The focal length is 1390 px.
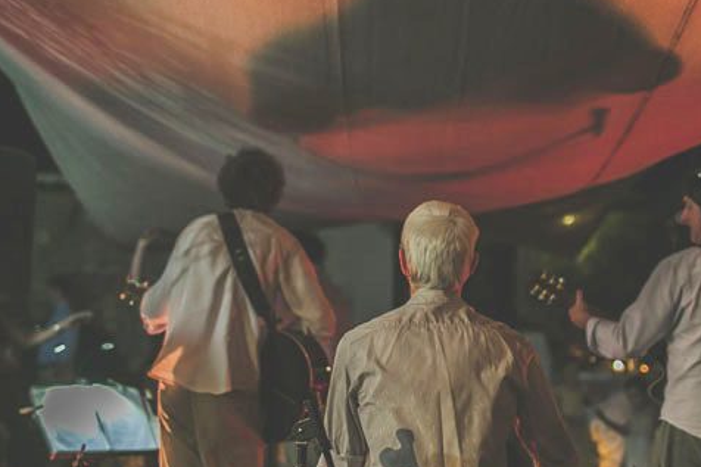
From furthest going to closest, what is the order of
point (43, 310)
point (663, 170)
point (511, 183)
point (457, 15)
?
point (43, 310) → point (663, 170) → point (511, 183) → point (457, 15)

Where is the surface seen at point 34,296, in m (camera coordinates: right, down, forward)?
(-2.79, 0.56, 12.42)

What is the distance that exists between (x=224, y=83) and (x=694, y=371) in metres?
1.55

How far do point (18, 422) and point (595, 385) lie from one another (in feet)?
14.1

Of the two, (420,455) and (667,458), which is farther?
(667,458)

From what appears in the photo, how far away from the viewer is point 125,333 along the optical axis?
1096 cm

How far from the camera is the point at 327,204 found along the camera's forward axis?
16.8 ft

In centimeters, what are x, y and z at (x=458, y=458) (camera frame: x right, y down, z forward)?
(19, 39, 241)

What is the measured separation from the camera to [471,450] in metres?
2.41

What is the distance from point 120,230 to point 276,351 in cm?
285

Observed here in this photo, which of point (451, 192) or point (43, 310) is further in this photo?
point (43, 310)

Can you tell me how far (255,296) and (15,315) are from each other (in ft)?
13.4

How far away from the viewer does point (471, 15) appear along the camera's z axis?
3.31 m

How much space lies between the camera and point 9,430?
7829 mm

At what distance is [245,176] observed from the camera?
3998mm

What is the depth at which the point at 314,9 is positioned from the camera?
10.8 ft

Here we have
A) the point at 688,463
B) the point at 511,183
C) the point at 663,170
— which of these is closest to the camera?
the point at 688,463

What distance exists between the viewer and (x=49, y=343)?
8.39 m

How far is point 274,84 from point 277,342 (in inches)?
28.0

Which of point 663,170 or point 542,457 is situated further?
point 663,170

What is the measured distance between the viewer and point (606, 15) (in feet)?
10.9

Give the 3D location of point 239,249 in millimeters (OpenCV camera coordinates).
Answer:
(-307, 45, 3860)

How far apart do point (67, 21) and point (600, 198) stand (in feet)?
9.03
